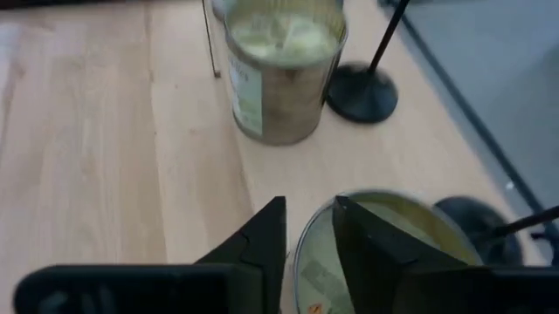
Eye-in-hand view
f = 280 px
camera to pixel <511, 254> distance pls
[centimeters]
about 19.3cm
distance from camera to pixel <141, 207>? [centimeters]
about 34.7cm
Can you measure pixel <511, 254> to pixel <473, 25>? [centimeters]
about 229.8cm
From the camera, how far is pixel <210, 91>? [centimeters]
about 43.7cm
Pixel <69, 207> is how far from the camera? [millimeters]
about 339mm
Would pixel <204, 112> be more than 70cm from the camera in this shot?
no
